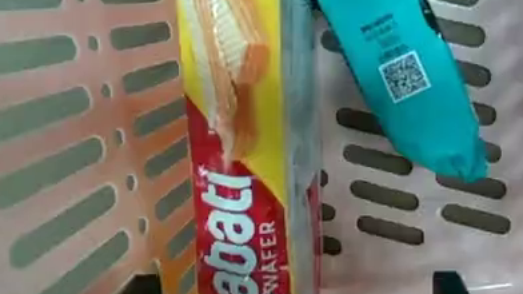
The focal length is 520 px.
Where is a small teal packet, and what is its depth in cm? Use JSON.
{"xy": [374, 4], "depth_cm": 18.5}
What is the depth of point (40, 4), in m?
0.15
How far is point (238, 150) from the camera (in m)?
0.15
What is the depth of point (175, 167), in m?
0.21
